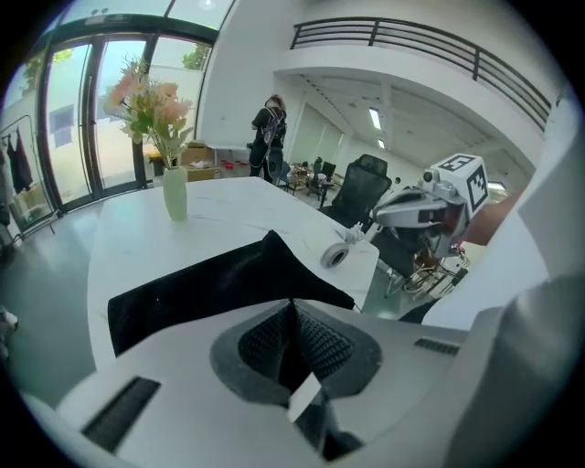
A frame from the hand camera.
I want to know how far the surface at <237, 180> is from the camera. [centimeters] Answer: The surface at <237, 180> sits 60.8cm from the camera.
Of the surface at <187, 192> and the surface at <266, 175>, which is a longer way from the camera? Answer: From the camera's viewpoint, the farther of the surface at <187, 192> and the surface at <266, 175> is the surface at <266, 175>.
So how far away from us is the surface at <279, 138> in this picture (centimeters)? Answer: The surface at <279, 138> appears at a camera distance of 176.4cm.
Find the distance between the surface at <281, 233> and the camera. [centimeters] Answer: The photo places the surface at <281, 233> at a depth of 37.6cm.
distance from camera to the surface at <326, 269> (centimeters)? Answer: From the viewpoint of this photo, the surface at <326, 269> is 31.0cm away.
